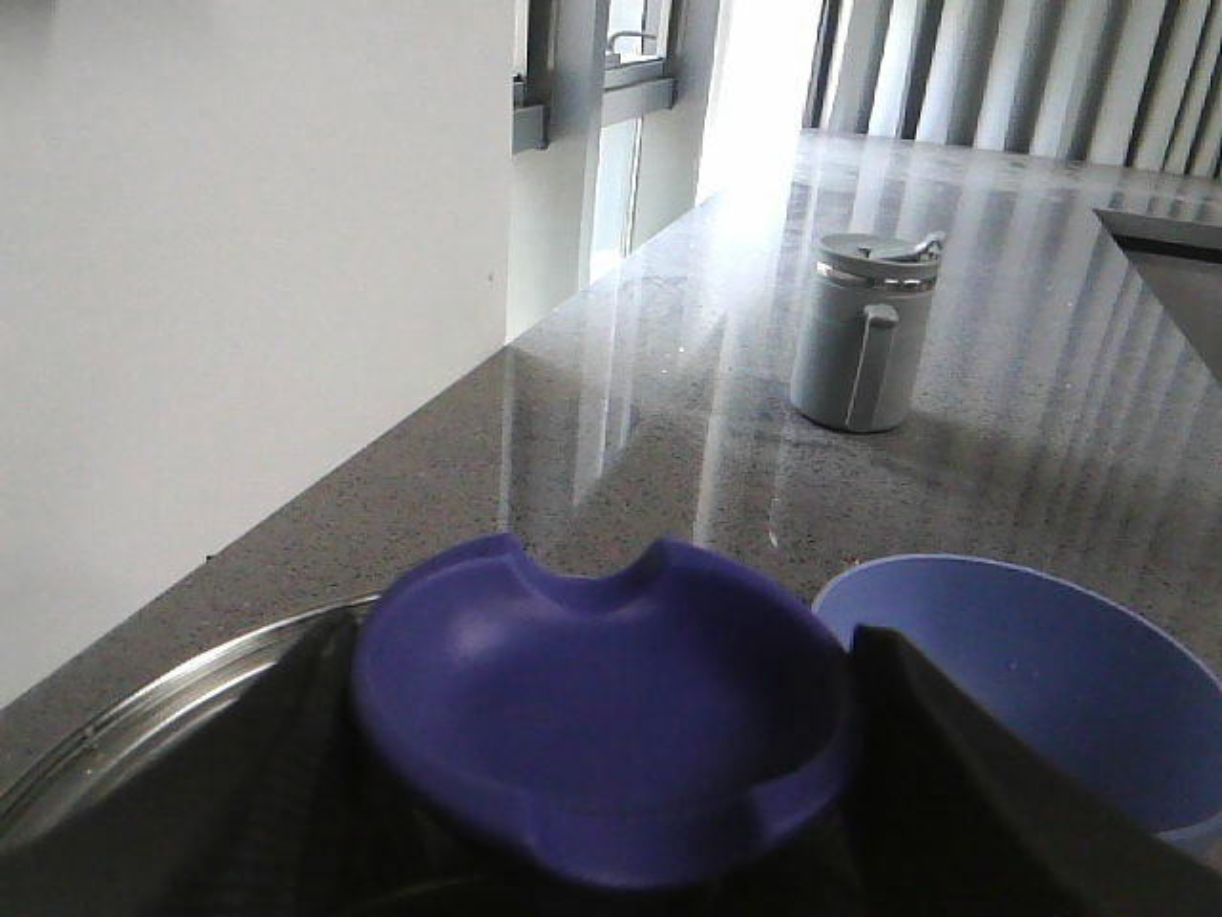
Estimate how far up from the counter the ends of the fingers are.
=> 19.4 cm.
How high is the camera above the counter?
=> 27.4 cm.
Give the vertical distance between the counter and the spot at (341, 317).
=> 9.0 cm.
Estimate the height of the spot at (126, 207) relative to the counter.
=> 17.5 cm.
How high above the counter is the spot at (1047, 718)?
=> 2.1 cm.
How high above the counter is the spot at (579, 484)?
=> 0.0 cm.
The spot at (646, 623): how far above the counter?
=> 20.3 cm.
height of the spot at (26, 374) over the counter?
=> 12.6 cm.
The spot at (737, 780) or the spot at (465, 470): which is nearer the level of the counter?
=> The spot at (465, 470).
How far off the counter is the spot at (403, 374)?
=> 3.0 cm.
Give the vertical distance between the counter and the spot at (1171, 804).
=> 4.3 cm.
